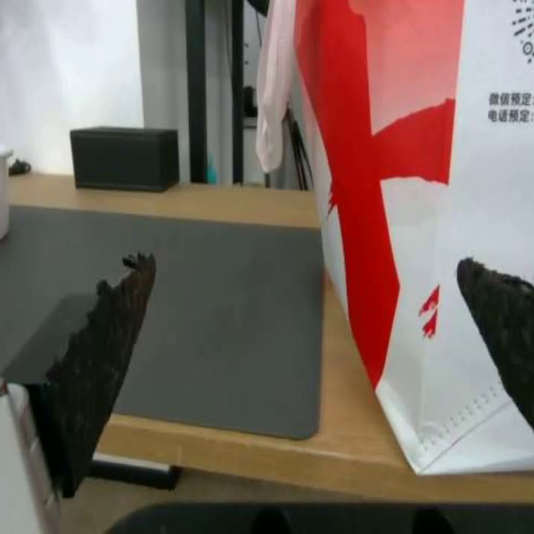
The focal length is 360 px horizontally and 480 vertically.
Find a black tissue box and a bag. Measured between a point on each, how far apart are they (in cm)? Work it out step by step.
Black tissue box: pixel (115, 158), depth: about 79.2 cm
Bag: pixel (468, 121), depth: about 18.8 cm
Offset across the image: about 46.9 cm
Depth offset = 79.2 - 18.8 = 60.4 cm
Total distance = sqrt(offset across the image^2 + depth offset^2) = sqrt(46.9^2 + 60.4^2) = 76.5 cm
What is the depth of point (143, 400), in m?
0.285
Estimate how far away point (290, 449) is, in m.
0.261
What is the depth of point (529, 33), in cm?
17.6
